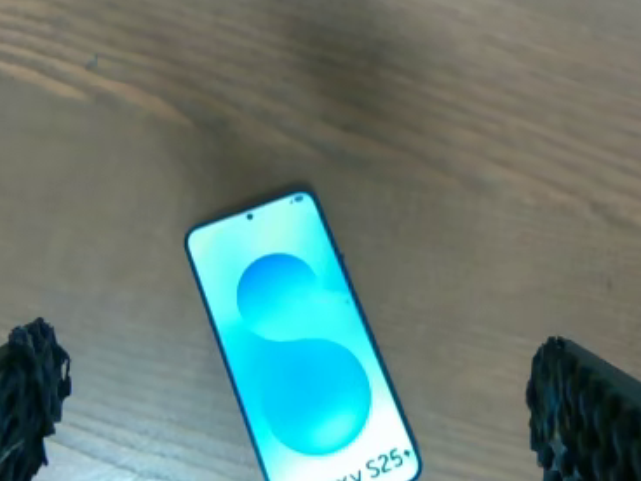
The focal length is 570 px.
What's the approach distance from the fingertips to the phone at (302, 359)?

It's 14.4 cm.

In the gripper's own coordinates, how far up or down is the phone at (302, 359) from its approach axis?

Shift 13.9 cm down.

